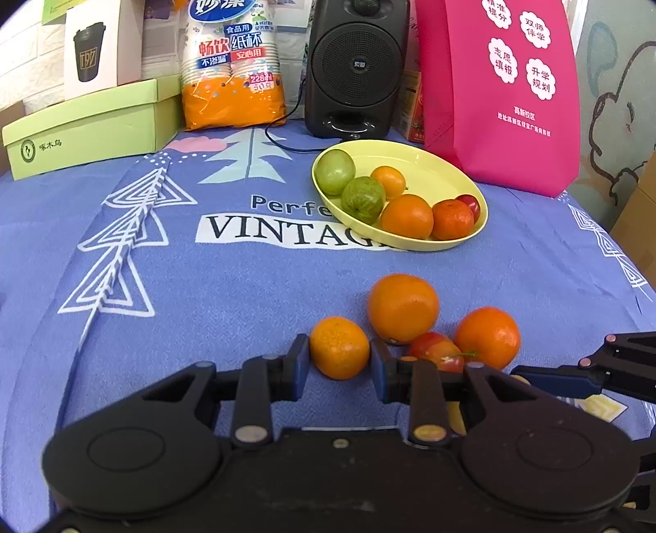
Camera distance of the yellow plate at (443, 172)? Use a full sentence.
The camera is separated from the yellow plate at (443, 172) by 0.346 metres.
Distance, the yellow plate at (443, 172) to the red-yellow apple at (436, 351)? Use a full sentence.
A straight line from the yellow plate at (443, 172) to the red-yellow apple at (436, 351) would be 0.266 metres long.
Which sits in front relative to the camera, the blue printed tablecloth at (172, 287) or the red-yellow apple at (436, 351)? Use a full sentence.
Between the blue printed tablecloth at (172, 287) and the red-yellow apple at (436, 351), the lens is nearest to the red-yellow apple.
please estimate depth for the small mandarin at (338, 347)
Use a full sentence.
The camera sees the small mandarin at (338, 347) at a depth of 0.137 metres.
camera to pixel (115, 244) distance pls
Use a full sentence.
In this image, the depth of pixel (115, 244) is roughly 0.191 metres.
